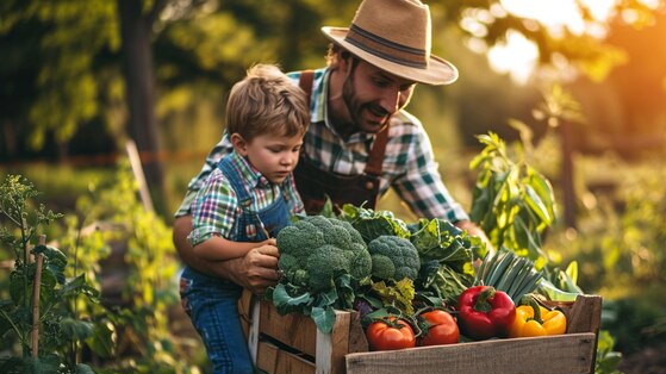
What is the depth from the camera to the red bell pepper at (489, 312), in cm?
293.6
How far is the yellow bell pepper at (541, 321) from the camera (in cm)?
299.4
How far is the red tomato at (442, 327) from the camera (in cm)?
282.8
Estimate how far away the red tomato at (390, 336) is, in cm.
271.1
